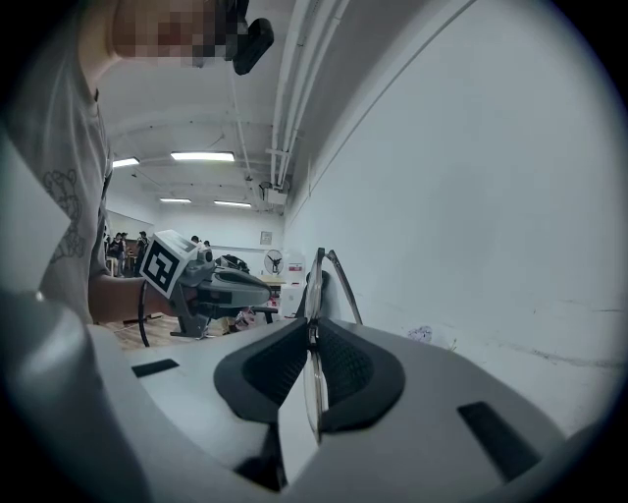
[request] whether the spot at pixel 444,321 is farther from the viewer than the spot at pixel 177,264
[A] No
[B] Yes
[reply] B
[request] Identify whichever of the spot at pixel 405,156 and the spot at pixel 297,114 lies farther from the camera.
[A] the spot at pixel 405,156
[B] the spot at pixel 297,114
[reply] B
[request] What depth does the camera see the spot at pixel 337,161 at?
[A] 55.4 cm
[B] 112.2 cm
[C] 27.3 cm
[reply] B
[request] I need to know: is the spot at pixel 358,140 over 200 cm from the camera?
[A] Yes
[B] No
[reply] B
